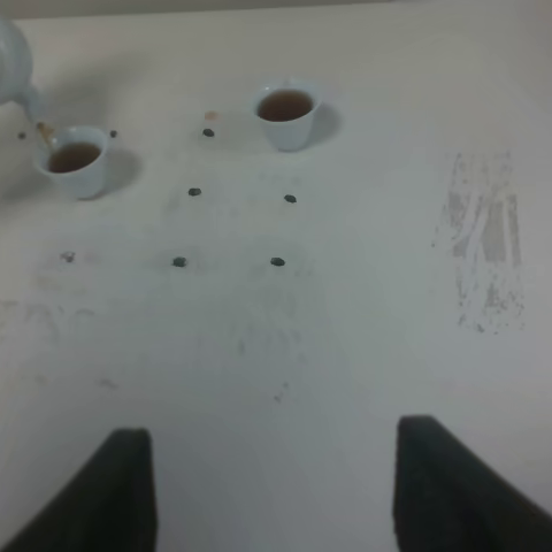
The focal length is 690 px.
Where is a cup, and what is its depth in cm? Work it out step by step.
Pixel: (285, 106)
Edges: (272, 145), (295, 79)
Size in pixels = √((295 − 272)² + (145 − 79)²) = 70 px
Real size ≈ 5.3 cm
Depth = focal length × real size ÷ size in pixels = 690 × 5.3 ÷ 70 = 52.2 cm
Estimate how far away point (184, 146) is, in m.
0.587
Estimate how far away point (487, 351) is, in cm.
41.8
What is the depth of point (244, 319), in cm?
46.0
